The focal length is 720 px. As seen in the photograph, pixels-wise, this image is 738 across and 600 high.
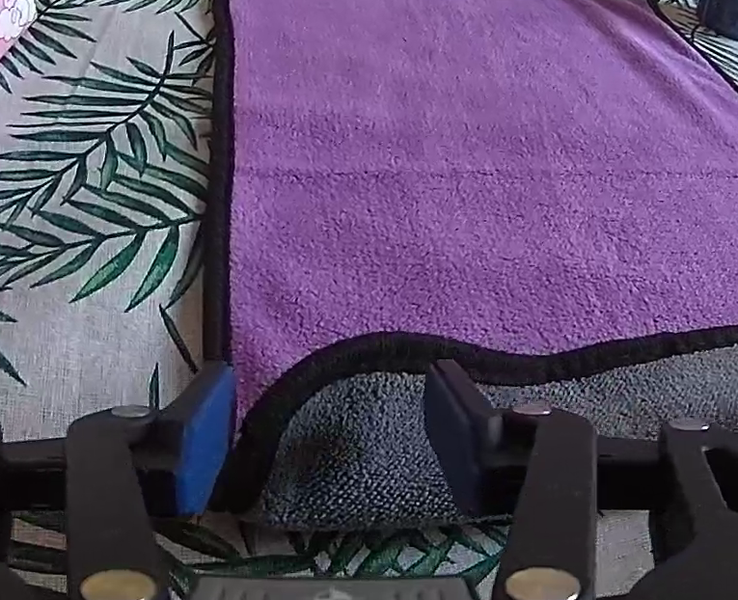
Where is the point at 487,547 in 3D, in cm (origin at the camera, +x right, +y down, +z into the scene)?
(3.0, 6.3, 17.4)

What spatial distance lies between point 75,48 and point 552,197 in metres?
0.230

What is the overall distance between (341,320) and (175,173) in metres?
0.091

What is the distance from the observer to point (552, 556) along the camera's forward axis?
69mm

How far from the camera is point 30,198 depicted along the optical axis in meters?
0.239

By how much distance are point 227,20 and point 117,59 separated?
0.196ft

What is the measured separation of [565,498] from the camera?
0.080 metres

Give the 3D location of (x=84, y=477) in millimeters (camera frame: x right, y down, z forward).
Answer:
(-34, 22, 82)

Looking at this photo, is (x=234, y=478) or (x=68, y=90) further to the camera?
(x=68, y=90)

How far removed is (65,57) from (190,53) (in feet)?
0.201

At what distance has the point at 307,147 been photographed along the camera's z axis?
0.269m

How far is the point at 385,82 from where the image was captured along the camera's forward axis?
0.309 m

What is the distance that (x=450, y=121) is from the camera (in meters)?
0.294

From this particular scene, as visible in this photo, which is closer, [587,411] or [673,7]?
[587,411]

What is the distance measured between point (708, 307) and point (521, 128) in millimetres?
112

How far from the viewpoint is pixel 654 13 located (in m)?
0.412

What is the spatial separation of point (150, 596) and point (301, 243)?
18.1 cm

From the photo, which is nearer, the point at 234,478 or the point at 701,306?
the point at 234,478

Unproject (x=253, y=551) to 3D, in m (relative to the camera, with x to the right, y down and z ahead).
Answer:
(-0.028, 0.062, 0.167)

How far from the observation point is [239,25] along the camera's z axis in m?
0.332

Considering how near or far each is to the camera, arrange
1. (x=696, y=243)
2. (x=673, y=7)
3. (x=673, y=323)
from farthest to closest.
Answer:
(x=673, y=7) > (x=696, y=243) > (x=673, y=323)

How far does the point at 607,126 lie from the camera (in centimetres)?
30.5

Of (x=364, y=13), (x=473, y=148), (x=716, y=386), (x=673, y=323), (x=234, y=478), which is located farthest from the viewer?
(x=364, y=13)
